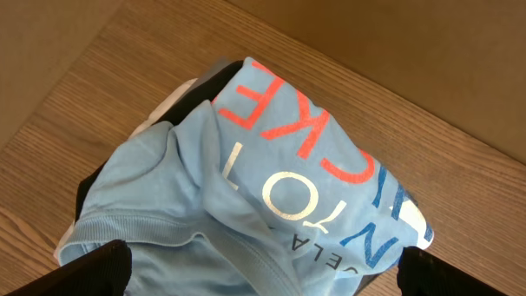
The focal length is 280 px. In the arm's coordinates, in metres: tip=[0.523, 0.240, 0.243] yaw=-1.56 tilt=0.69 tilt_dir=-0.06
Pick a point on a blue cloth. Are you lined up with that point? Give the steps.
Blue cloth: pixel (259, 213)
Going straight down, the gripper lands at: (255, 240)
Offset right in the picture ≈ 0.003 m
Offset up in the picture ≈ 0.018 m
Picture right, in the arm's axes = (cos(yaw), sin(yaw)) = (cos(-1.56), sin(-1.56)) = (0.011, -1.000)
Picture up, in the arm's axes = (-sin(yaw), cos(yaw)) = (1.000, 0.011)
Move = offset right × picture right + offset up × picture up = 0.003 × (0.011, -1.000) + 0.018 × (1.000, 0.011) = (0.018, -0.003) m
New position = tip + move = (0.523, 0.240) + (0.018, -0.003) = (0.541, 0.237) m
Length of the move = √(0.018² + (-0.003)²) = 0.018 m
Lined up (within 0.02 m)? 0.018 < 0.02, so yes
